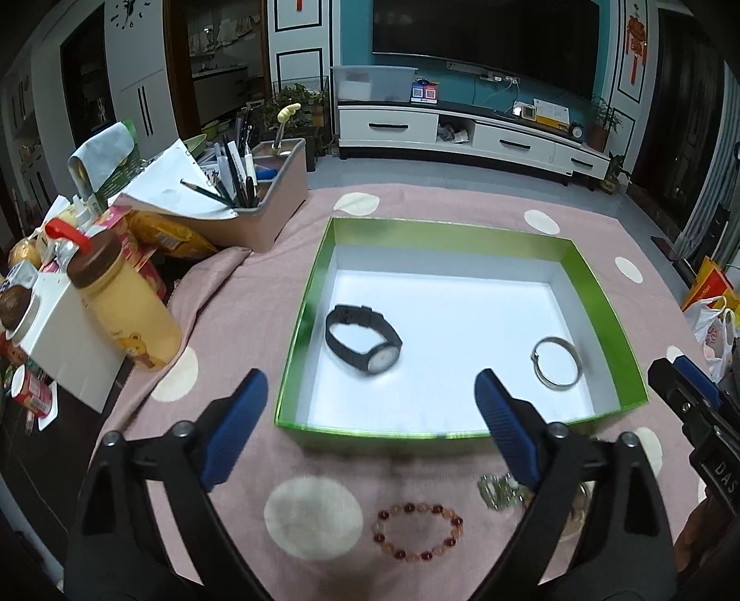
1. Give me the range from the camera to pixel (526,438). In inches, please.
around 2.6 inches
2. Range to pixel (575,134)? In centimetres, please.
around 145.0 centimetres
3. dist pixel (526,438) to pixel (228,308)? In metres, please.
around 0.300 metres
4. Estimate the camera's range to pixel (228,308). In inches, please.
around 11.3 inches
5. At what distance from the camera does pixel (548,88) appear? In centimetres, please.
around 134.8 centimetres
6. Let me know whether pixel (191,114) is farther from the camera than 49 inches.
yes
